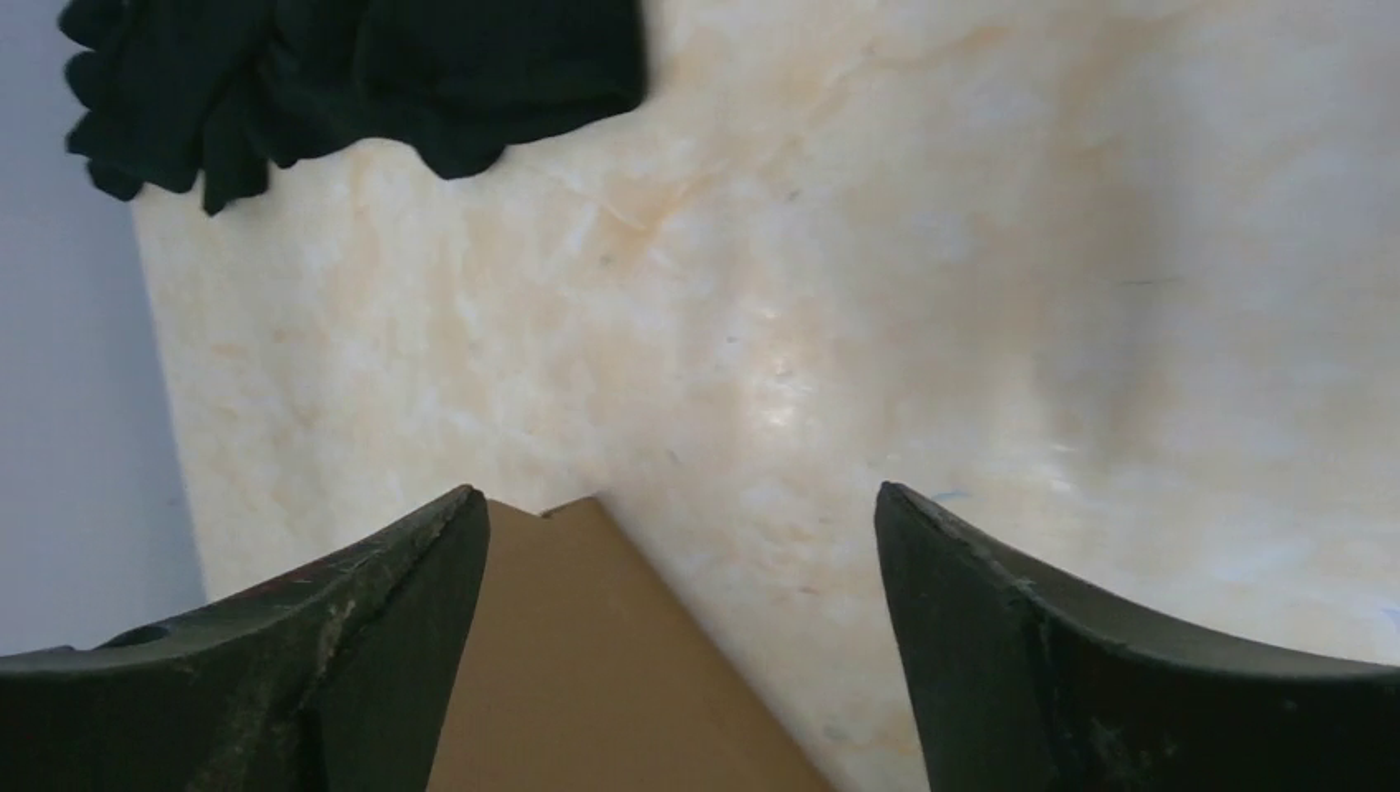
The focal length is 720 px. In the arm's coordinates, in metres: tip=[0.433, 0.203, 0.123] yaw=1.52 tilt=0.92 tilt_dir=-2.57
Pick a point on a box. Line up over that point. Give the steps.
Box: pixel (605, 705)
Spot straight below the gripper: (876, 425)
Gap right in the image ≈ -0.061 m
Gap up in the image ≈ -0.091 m
Image right, in the arm's axes = (cos(yaw), sin(yaw)) = (cos(1.52), sin(1.52)) = (0.051, 0.999)
Image up, in the arm's axes = (-sin(yaw), cos(yaw)) = (-0.999, 0.051)
Move = gap right × image right + gap up × image up = -0.061 × (0.051, 0.999) + (-0.091) × (-0.999, 0.051) = (0.088, -0.066) m
Goal = tip + move = (0.433, 0.203) + (0.088, -0.066) = (0.521, 0.137) m
Distance to move = √(0.088² + (-0.066)²) = 0.110 m
Lined up before the move (within 0.02 m)? 0.110 ≥ 0.02, so no
